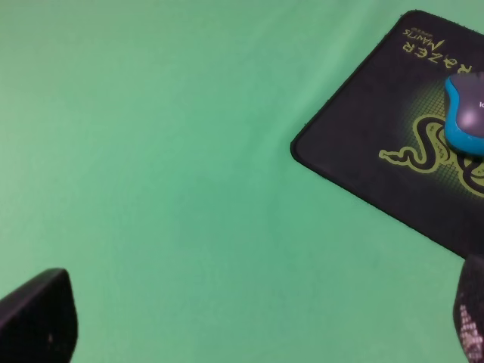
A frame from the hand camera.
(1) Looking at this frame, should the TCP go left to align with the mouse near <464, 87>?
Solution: No.
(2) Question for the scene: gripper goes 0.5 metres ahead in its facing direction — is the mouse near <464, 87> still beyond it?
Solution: No.
